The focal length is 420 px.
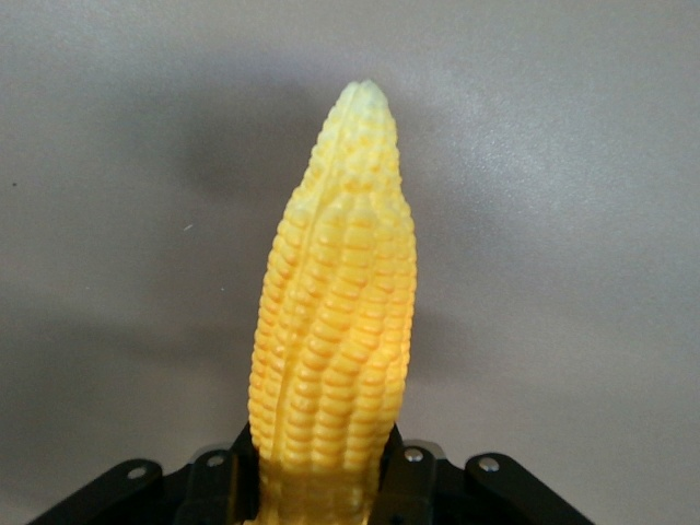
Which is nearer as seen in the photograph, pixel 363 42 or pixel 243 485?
pixel 243 485

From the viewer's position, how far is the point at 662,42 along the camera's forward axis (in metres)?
0.15

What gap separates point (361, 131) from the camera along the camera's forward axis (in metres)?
0.11

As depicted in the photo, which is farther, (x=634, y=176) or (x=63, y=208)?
(x=63, y=208)

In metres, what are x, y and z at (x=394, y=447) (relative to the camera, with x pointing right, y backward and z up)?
(0.012, -0.123, -0.054)

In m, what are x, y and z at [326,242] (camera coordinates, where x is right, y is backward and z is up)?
(-0.006, -0.103, 0.005)

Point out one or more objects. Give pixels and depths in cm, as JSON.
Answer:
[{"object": "corn", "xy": [338, 317], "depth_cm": 10.5}]

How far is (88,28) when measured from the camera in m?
0.17

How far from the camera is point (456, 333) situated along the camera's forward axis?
0.19 meters

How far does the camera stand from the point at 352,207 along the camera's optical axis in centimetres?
10.4

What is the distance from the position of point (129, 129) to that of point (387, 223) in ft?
0.43

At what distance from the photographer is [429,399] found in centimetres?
19.7

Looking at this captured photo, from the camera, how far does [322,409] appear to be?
0.11 meters

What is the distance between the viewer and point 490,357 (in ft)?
0.62

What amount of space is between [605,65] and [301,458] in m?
0.17

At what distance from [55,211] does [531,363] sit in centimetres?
22.3

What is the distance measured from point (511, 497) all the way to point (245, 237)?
0.450 ft
